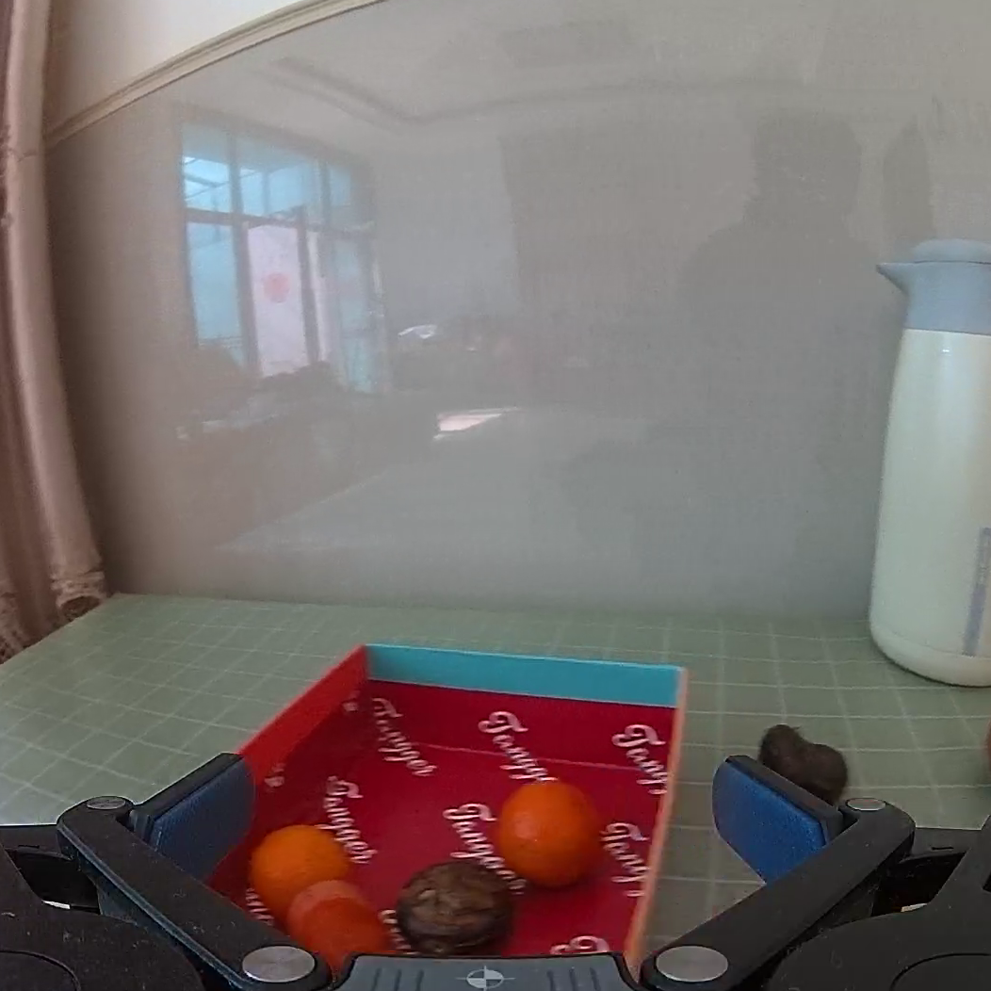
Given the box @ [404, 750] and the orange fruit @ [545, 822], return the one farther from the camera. box
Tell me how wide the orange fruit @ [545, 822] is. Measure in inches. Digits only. 1.5
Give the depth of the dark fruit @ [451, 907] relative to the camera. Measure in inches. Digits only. 8.7
